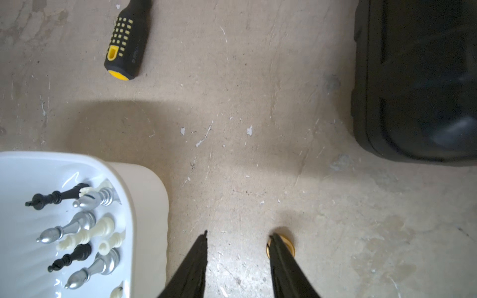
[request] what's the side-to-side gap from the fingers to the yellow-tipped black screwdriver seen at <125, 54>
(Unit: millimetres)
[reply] left by 113 mm
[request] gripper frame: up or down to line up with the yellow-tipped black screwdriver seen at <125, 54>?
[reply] up
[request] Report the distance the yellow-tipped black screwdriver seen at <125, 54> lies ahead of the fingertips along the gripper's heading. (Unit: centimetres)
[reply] approx. 12.4 cm
